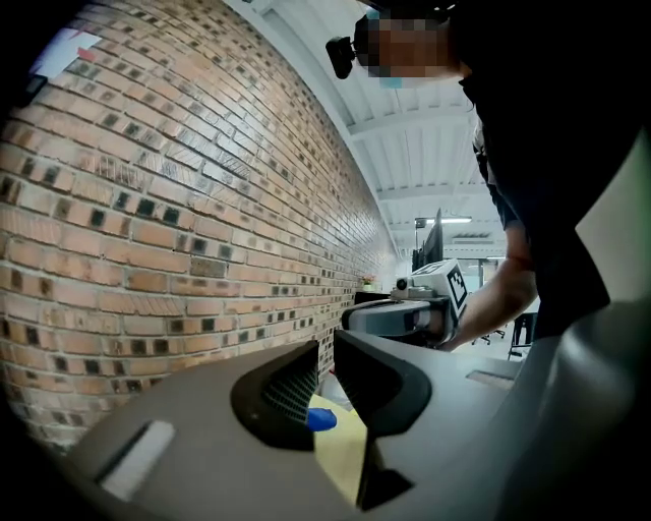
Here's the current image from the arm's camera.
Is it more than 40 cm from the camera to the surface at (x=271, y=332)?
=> Yes.
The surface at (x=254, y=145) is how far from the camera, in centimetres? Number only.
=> 52.0
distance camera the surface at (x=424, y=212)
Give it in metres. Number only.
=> 3.408
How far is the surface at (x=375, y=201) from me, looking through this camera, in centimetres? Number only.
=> 248.1
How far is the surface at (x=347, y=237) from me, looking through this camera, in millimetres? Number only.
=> 1389
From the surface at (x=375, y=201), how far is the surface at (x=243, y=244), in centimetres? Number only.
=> 245.2
